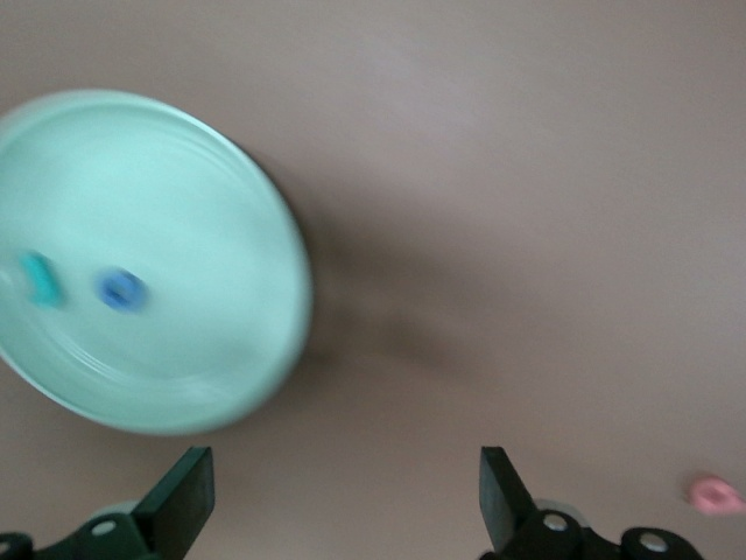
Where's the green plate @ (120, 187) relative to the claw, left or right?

Left.

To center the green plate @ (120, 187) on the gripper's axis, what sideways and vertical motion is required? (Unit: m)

0.140 metres left / 0.110 metres up.

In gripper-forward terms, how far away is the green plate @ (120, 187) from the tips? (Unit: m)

Roughly 0.108 metres.

